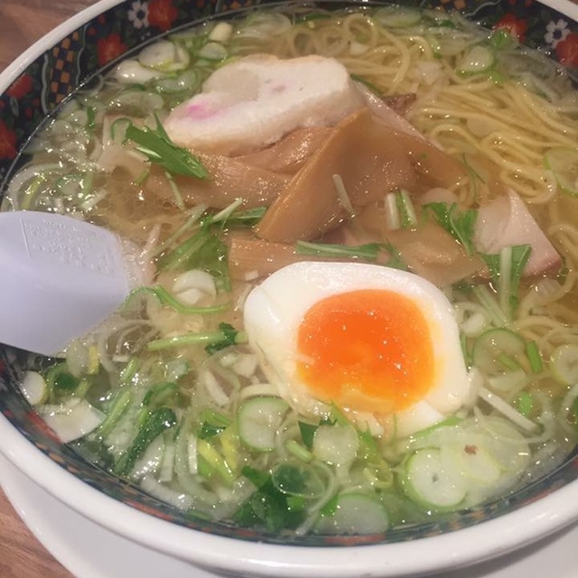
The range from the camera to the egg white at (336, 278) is 245 mm.
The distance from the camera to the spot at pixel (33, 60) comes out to 274 mm.
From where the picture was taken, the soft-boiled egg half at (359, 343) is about 235 mm away.
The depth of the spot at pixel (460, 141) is 290 mm.
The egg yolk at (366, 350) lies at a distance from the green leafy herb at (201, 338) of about 39 mm.
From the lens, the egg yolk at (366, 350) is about 234 mm away.
